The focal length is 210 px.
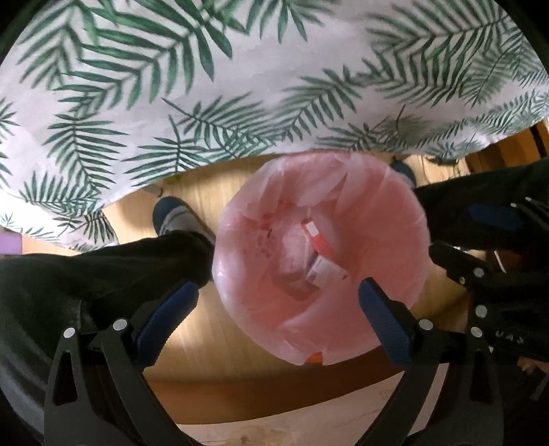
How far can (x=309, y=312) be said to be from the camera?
1.082 feet

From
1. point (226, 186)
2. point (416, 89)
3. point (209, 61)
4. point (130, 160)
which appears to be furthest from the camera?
point (226, 186)

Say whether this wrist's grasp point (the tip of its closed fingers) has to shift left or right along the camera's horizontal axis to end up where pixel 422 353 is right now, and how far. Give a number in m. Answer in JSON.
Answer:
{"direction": "right", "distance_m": 0.052}

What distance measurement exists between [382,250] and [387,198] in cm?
12.3

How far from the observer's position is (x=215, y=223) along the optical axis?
1.841ft

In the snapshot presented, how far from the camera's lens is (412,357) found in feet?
0.164

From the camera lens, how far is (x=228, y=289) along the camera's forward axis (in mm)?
259

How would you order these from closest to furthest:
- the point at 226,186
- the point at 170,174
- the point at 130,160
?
the point at 130,160, the point at 170,174, the point at 226,186

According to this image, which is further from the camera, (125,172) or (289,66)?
(125,172)

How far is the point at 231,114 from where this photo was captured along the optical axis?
0.504 ft

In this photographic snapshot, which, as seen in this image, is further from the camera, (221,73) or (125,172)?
(125,172)

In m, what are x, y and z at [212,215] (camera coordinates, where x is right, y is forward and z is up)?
(-0.164, 0.563, 0.021)

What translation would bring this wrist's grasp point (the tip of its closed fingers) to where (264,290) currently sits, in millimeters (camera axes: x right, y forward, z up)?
(-14, 255, -91)

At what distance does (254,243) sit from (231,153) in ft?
0.683

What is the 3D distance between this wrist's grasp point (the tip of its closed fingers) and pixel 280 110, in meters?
0.134

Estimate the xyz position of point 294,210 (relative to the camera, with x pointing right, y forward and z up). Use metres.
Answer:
(0.049, 0.462, 0.030)

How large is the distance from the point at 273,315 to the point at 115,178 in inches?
11.31

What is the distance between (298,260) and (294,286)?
0.205 ft

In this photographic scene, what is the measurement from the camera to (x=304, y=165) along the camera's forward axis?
28.2cm

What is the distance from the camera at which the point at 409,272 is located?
282mm

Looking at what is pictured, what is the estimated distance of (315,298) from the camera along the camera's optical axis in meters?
0.374

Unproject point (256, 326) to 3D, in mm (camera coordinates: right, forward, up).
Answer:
(-21, 260, -138)

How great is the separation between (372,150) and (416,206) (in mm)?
115

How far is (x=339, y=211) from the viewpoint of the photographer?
1.478 ft

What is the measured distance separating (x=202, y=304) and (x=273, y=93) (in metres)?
0.546

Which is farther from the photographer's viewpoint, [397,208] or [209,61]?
[397,208]

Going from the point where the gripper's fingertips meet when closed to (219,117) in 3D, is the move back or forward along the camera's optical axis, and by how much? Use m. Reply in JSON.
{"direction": "forward", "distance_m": 0.024}
